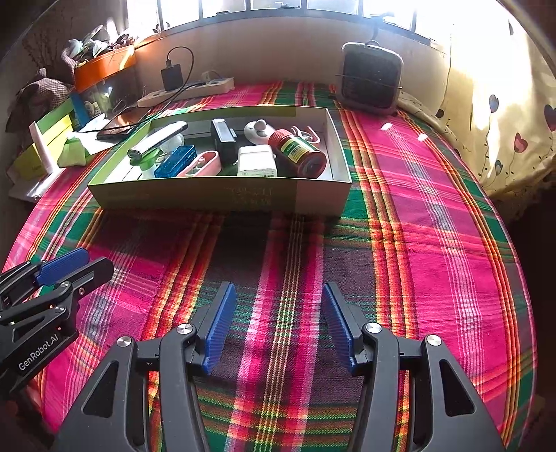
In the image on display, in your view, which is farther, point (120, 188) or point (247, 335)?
point (120, 188)

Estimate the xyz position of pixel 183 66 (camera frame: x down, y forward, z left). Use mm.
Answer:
(-484, 437, 271)

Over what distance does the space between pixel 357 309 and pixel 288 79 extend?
569 mm

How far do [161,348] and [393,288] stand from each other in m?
0.14

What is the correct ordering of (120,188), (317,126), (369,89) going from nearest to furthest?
(120,188)
(317,126)
(369,89)

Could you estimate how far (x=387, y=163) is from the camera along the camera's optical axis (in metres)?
0.21

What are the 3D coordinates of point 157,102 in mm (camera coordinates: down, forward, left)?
(-323, 397, 295)

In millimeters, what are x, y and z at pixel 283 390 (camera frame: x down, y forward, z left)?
(83, 91, -4)

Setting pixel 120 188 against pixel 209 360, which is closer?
pixel 209 360

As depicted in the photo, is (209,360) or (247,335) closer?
(209,360)

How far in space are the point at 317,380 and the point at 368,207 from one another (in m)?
0.14

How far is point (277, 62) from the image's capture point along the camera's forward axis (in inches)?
16.56

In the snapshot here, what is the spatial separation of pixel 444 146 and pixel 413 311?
32.8 centimetres

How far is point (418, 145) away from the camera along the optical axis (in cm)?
25.5

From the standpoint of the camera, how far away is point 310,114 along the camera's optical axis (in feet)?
0.75

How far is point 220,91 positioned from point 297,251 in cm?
43.2

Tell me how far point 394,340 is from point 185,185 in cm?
15.7

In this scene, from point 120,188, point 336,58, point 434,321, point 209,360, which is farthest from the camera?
point 336,58

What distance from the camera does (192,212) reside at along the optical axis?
0.551 ft

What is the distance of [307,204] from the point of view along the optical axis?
0.505 ft

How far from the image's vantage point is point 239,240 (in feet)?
0.49

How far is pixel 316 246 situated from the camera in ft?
0.48

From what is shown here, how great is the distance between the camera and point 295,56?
0.40 meters
